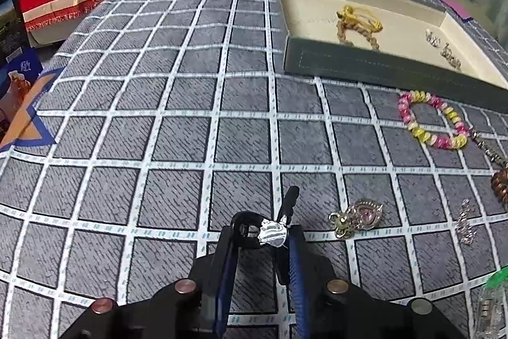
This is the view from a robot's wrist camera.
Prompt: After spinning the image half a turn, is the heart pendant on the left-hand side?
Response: yes

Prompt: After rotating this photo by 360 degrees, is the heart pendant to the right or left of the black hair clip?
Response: right

